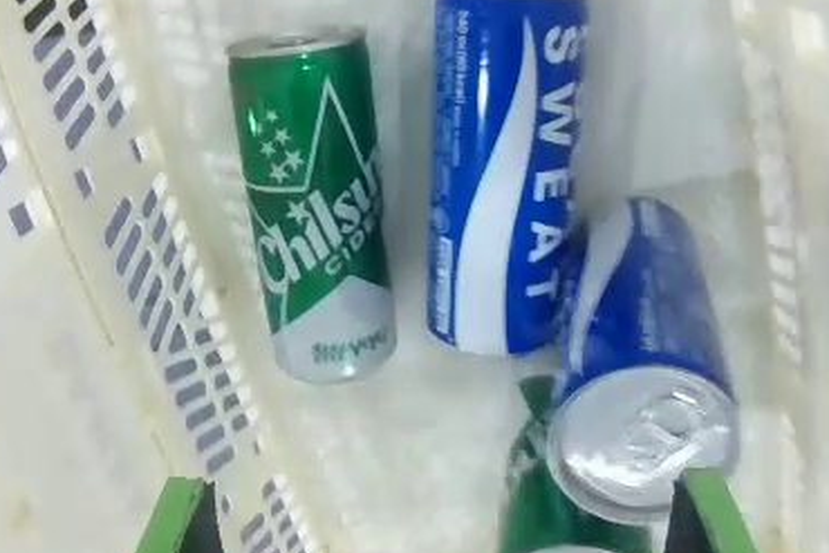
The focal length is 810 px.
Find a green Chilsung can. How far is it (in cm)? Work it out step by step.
Location: (308, 231)
Endpoints: (249, 214), (381, 201)
Size in the image = √((381 - 249)² + (214 - 201)²) = 133 px
True size ≈ 4.8 cm
Distance = focal length · true size / size in the image = 810 · 4.8 / 133 = 29.2 cm
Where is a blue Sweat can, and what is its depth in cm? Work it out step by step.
Location: (507, 162)
Endpoints: (430, 168), (571, 174)
Size in the image = √((571 - 430)² + (174 - 168)²) = 141 px
True size ≈ 4.8 cm
Distance = focal length · true size / size in the image = 810 · 4.8 / 141 = 27.6 cm
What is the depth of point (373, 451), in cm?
38.6
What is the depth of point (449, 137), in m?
0.267
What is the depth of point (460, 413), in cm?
36.7
